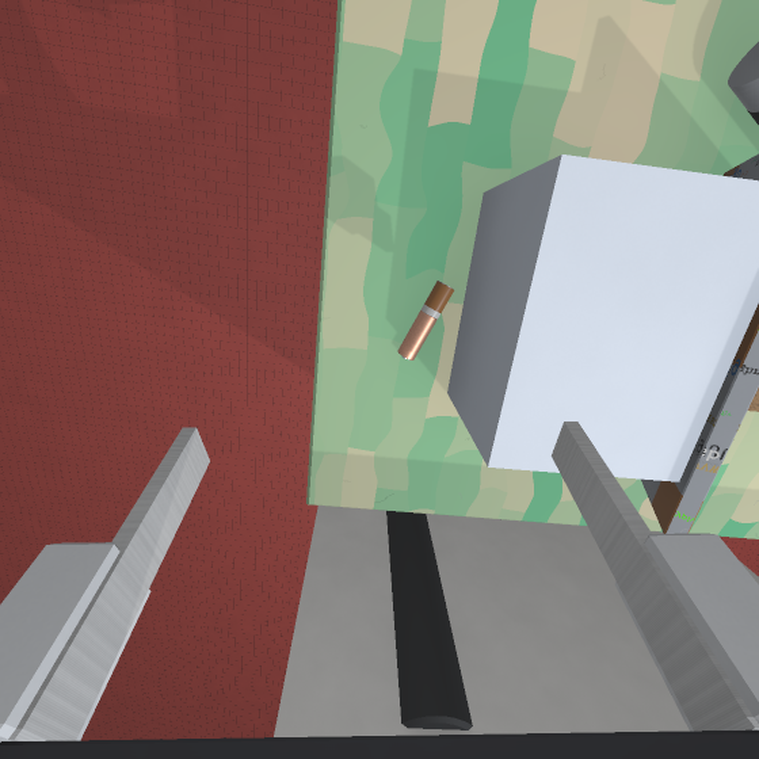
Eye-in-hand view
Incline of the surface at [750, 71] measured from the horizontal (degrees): 90 degrees
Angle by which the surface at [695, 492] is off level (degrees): 26 degrees
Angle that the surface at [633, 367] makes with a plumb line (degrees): 90 degrees
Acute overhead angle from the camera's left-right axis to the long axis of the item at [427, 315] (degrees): 62 degrees
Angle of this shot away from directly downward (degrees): 20 degrees
